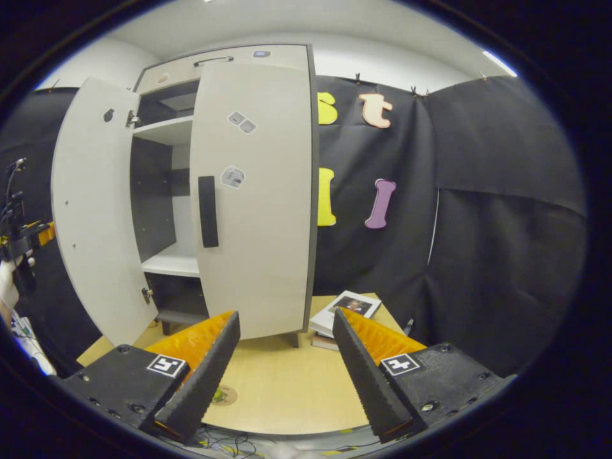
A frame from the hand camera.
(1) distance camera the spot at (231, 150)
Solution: ~13.6 inches
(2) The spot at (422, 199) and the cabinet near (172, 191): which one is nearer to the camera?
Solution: the cabinet near (172, 191)
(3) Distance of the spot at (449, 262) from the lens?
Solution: ~35.3 inches
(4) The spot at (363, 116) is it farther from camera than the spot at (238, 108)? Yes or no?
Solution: yes
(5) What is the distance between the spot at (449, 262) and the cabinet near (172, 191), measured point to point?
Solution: ~53.8 inches
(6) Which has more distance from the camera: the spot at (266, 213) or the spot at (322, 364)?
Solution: the spot at (322, 364)
